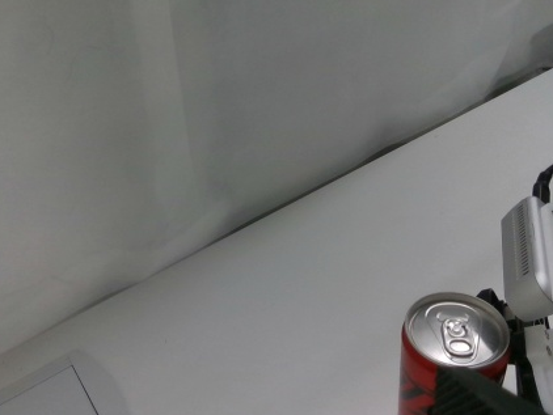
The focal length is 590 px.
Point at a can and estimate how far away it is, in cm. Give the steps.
Pixel: (456, 333)
Endpoints: (401, 361), (507, 361)
Apparent size = 507 - 401 = 106 px
Physical size ~ 4.9 cm
Distance = focal length * physical size / apparent size = 590 * 4.9 / 106 = 27.3 cm
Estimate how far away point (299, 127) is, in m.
0.588
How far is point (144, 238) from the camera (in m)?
0.537
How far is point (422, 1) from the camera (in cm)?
60.3
